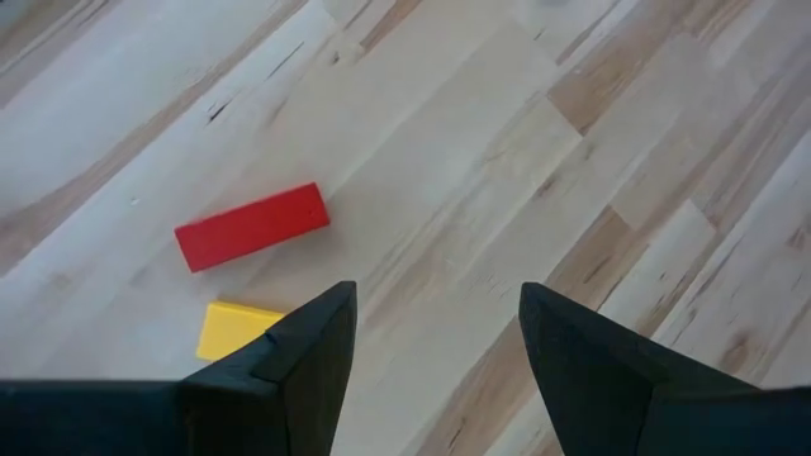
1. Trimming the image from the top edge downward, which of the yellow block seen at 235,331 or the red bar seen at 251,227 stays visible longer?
the yellow block
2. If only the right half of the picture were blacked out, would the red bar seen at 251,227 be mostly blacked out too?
no
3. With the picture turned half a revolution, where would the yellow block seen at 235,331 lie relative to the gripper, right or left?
right
